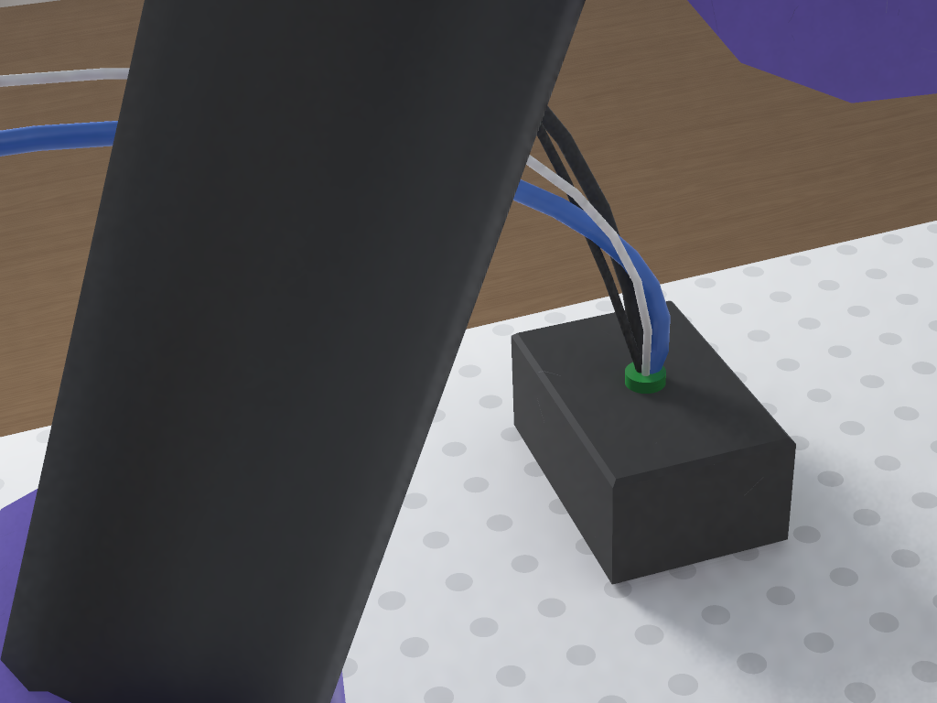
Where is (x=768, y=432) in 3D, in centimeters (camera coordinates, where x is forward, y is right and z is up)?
(55.2, 10.7, -2.9)

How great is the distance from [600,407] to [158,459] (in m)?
0.33

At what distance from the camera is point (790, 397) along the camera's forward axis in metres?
0.65

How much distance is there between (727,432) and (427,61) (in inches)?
14.05

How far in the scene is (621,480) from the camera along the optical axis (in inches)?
20.99

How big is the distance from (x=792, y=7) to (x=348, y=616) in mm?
137

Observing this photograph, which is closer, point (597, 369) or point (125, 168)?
point (125, 168)

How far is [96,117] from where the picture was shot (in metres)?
2.50

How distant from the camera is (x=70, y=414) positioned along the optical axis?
26.4cm

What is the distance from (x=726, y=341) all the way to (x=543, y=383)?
5.37 inches

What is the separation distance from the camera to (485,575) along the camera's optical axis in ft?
1.86

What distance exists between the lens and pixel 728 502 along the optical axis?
0.55 m

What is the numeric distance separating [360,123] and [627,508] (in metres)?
0.34

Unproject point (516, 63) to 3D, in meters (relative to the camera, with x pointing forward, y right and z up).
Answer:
(0.226, 0.007, 0.042)

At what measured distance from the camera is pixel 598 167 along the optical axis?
2272 millimetres

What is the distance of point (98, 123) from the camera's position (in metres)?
0.47

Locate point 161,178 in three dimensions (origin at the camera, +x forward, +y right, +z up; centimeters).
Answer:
(23.3, -4.6, 2.6)

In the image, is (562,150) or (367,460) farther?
(562,150)

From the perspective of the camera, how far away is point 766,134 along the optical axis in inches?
92.19

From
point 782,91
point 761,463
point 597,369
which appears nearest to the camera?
point 761,463

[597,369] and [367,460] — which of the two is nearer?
[367,460]

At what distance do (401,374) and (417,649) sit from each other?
30.1 cm

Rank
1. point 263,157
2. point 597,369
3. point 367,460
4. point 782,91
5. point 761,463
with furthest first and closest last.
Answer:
point 782,91 > point 597,369 > point 761,463 > point 367,460 > point 263,157
